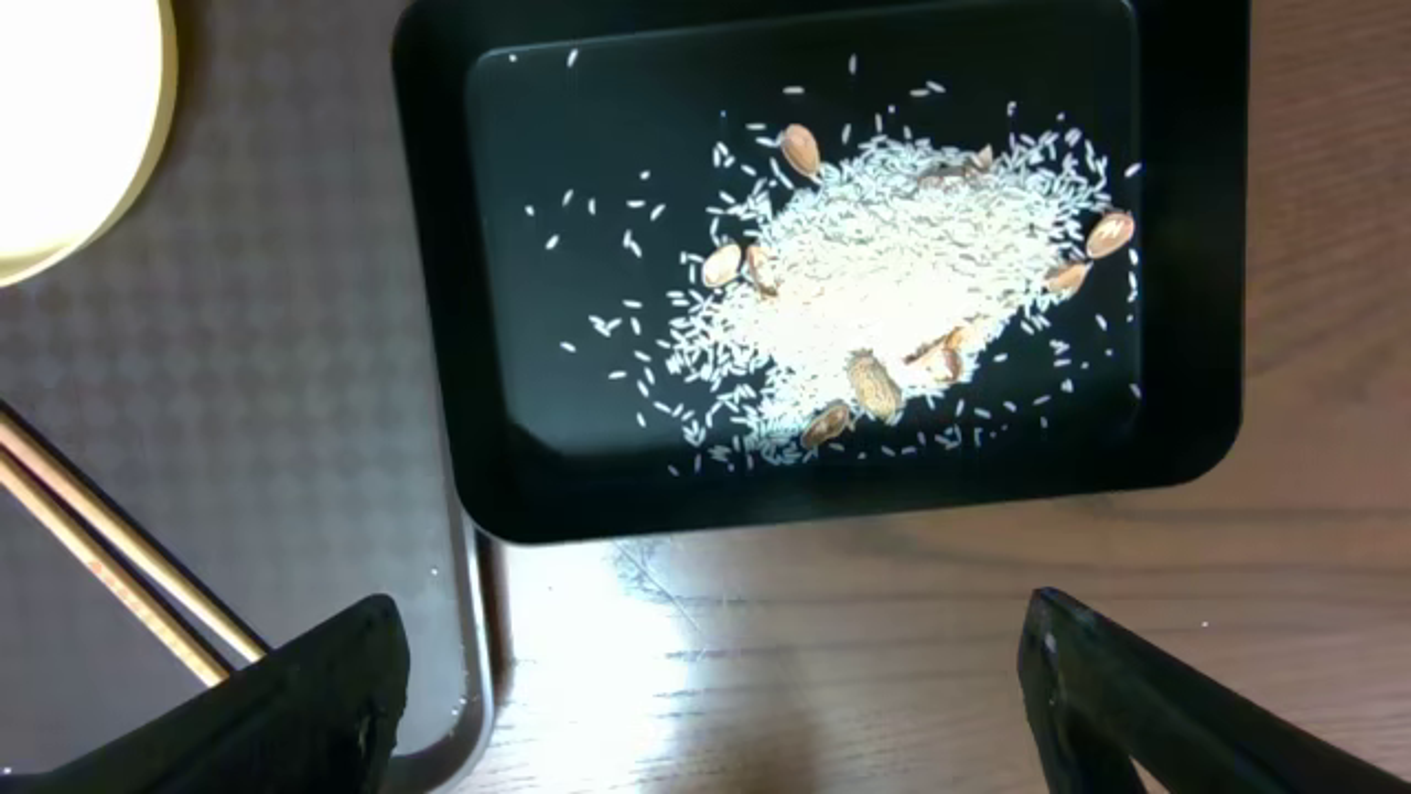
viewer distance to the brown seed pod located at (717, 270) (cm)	27.2
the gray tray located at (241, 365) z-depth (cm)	27.9
